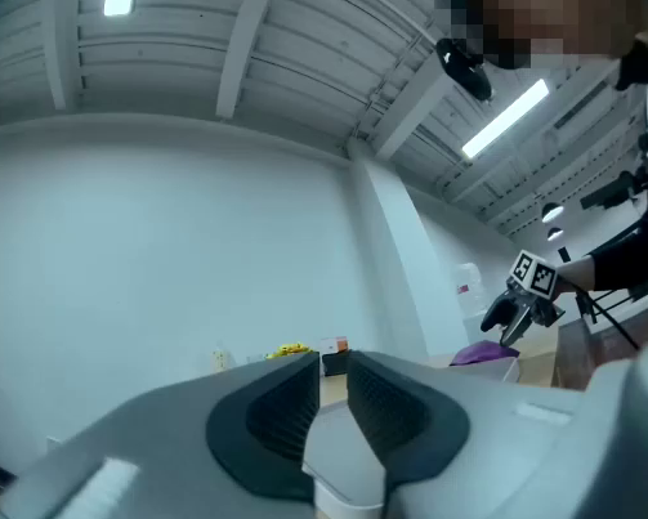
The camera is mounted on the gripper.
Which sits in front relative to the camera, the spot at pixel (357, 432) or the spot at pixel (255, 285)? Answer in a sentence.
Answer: Between the spot at pixel (357, 432) and the spot at pixel (255, 285), the one that comes first in depth is the spot at pixel (357, 432).
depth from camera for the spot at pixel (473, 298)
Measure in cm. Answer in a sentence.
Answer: In camera coordinates, the spot at pixel (473, 298) has a depth of 144cm.
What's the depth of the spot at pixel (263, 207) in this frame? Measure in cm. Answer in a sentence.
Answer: The spot at pixel (263, 207) is at a depth of 128cm.
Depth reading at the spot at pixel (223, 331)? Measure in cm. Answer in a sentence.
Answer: From the viewpoint of this photo, the spot at pixel (223, 331) is 87cm away.
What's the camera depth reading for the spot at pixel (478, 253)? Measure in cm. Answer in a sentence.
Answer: From the look of it, the spot at pixel (478, 253) is 280cm from the camera.
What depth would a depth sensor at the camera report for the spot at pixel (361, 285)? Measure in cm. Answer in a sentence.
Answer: From where the picture was taken, the spot at pixel (361, 285) is about 139cm away.
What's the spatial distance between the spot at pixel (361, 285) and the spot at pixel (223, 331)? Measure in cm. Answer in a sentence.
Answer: The segment joining the spot at pixel (361, 285) and the spot at pixel (223, 331) has a length of 94cm.
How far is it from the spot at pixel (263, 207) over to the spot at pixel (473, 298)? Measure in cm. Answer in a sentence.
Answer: The vector from the spot at pixel (263, 207) to the spot at pixel (473, 298) has a length of 188cm.
